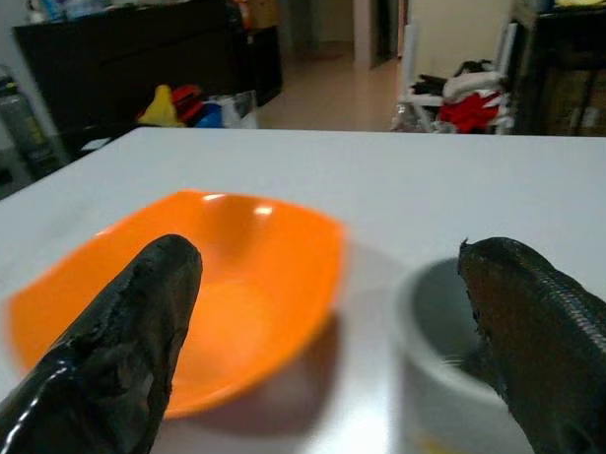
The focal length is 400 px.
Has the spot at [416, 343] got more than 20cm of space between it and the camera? No
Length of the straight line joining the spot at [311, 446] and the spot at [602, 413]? About 17.2cm
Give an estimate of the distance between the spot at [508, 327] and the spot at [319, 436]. About 15.9cm
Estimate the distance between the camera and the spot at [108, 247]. About 28.5cm
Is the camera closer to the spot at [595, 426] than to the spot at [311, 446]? Yes
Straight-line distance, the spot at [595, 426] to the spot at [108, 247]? About 28.8cm
